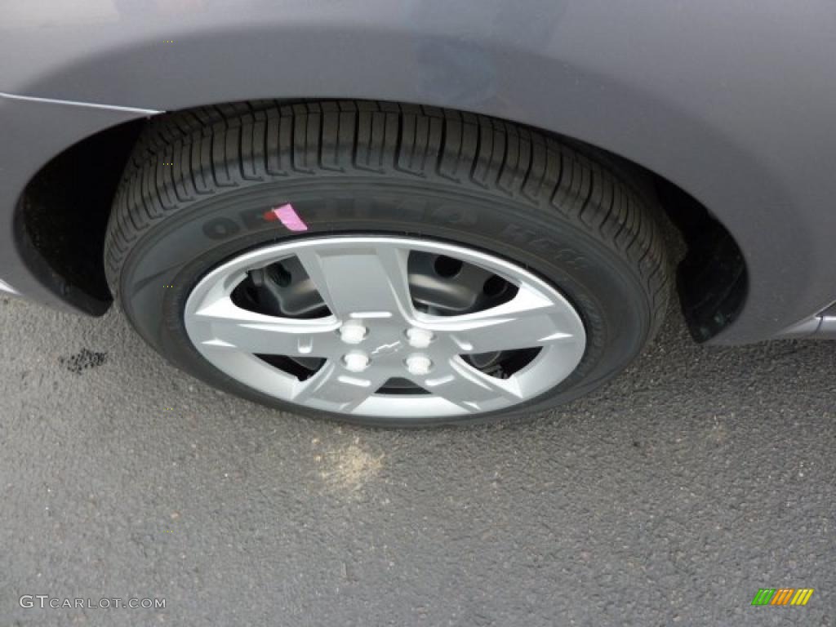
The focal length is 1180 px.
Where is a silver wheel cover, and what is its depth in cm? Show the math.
Position in the image: (385, 330)
Edge pixels: (184, 317), (583, 347)
Size in the image = √((583 − 184)² + (347 − 317)²) = 400 px
Physical size ≈ 42.5 cm
Distance = focal length × physical size / size in the image = 1180 × 42.5 / 400 = 125.4 cm
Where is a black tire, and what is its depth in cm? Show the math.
Position in the image: (384, 197)
Edge pixels: (117, 193), (660, 239)
Size in the image = √((660 − 117)² + (239 − 193)²) = 545 px
Physical size ≈ 50.0 cm
Distance = focal length × physical size / size in the image = 1180 × 50.0 / 545 = 108.3 cm
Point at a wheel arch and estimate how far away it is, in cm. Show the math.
Position in the image: (109, 153)
Edge pixels: (20, 209), (741, 254)
Size in the image = √((741 − 20)² + (254 − 209)²) = 722 px
Physical size ≈ 77.0 cm
Distance = focal length × physical size / size in the image = 1180 × 77.0 / 722 = 125.8 cm
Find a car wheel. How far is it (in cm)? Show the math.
Position in the image: (384, 260)
Edge pixels: (108, 231), (664, 289)
Size in the image = √((664 − 108)² + (289 − 231)²) = 559 px
Physical size ≈ 54.0 cm
Distance = focal length × physical size / size in the image = 1180 × 54.0 / 559 = 114.0 cm
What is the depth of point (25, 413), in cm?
148.8
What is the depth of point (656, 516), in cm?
137.5
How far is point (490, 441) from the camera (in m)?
1.448
